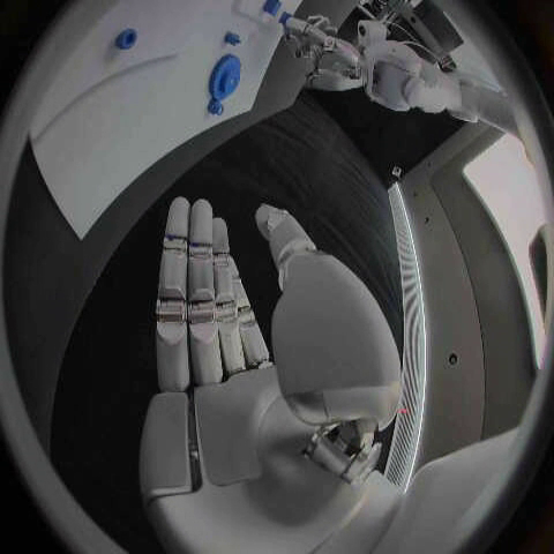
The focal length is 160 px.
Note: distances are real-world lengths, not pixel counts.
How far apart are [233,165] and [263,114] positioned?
0.46 m

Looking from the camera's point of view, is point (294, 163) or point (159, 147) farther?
point (294, 163)

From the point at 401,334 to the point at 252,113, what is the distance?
1.60 m

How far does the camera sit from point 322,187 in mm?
1089

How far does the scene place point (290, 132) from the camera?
1.17m

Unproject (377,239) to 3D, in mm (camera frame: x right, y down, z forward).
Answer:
(1029, -284, 1268)

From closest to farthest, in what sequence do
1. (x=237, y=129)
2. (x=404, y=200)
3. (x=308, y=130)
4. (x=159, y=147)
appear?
(x=159, y=147) < (x=237, y=129) < (x=308, y=130) < (x=404, y=200)

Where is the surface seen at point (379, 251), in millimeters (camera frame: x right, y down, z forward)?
(996, -187, 1218)

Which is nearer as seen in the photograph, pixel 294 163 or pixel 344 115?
pixel 294 163

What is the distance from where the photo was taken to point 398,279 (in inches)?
50.56

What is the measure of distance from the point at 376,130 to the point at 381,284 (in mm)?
2175

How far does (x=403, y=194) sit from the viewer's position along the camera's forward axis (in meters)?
1.79

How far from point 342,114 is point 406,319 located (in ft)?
8.16

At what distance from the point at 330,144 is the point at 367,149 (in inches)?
46.16

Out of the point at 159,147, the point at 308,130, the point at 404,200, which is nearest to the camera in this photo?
the point at 159,147

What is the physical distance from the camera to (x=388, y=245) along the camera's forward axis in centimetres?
136.2

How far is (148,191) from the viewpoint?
17.5 centimetres

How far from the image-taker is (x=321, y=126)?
156.5 cm

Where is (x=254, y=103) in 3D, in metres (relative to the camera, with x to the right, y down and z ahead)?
(-0.042, -0.347, 0.293)

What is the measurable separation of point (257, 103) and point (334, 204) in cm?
93.9

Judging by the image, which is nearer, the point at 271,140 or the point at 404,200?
the point at 271,140

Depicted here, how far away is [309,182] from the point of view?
1039 mm

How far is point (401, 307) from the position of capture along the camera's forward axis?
3.821 ft
